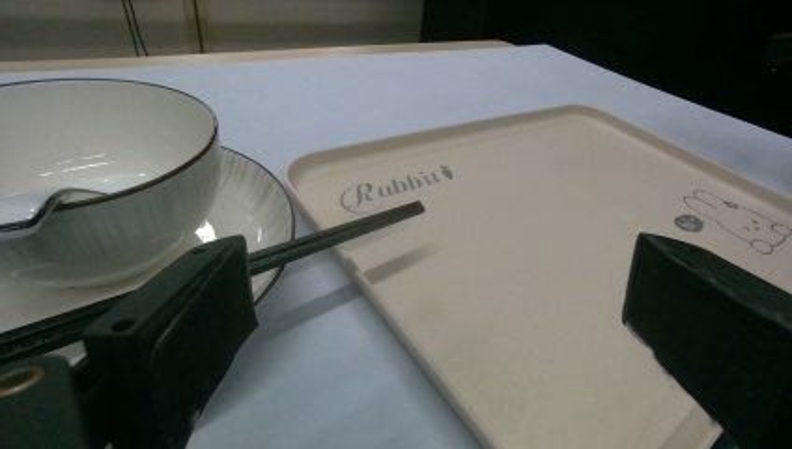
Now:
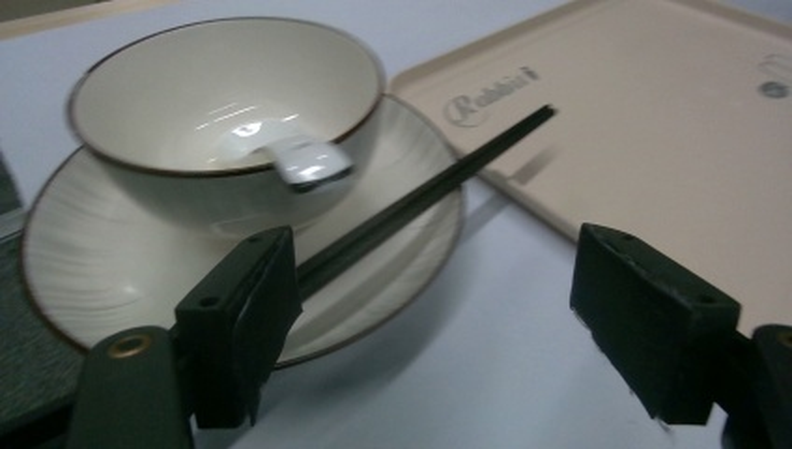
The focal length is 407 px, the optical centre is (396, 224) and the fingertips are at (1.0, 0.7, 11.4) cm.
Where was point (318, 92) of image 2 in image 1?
[171, 156]
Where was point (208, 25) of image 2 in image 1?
[55, 82]
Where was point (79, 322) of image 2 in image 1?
out of view
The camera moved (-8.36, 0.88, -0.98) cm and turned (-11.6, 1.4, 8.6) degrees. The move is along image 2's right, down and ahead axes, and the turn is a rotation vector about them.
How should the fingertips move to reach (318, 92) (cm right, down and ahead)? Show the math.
Match in image 1: (171, 156)
Lens distortion: small
Without the rotation = (171, 156) rotated by (11.6, -1.4, -8.6) degrees = (132, 104)
Parallax in x = 132 - 318 = -186 px
Pixels from centre = 132 - 396 = -264 px
Depth = (focal length * move right - pixels from centre * move ahead) / parallax = (407 * (-8.36) - (-264) * (-0.98)) / (-186) = (-3402.52 - 258.72) / (-186) = -3661.24 / (-186) = 19.7 cm
Right of the camera = (x - centre x) * depth / focal length = (318 - 396) * 19.7 / 407 = -3.8 cm
Down from the camera = (y - centre y) * depth / focal length = (92 - 224) * 19.7 / 407 = -6.4 cm
Offset = (right, down, depth) - fingertips = (-3.8, -6.4, 19.7) - (1.0, 0.7, 11.4) = (-4.8, -7.1, 8.3) cm
Between the fingers? no
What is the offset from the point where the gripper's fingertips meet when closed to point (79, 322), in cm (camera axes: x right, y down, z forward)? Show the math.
Match in image 1: out of view, so can't triangulate
Depth by eye ~ 14.0 cm
Right of the camera = (x - centre x) * depth / focal length = (79 - 396) * 14.0 / 407 = -10.9 cm
Down from the camera = (y - centre y) * depth / focal length = (322 - 224) * 14.0 / 407 = 3.4 cm
Offset = (right, down, depth) - fingertips = (-10.9, 3.4, 14.0) - (1.0, 0.7, 11.4) = (-11.9, 2.7, 2.6) cm
Between the fingers? no
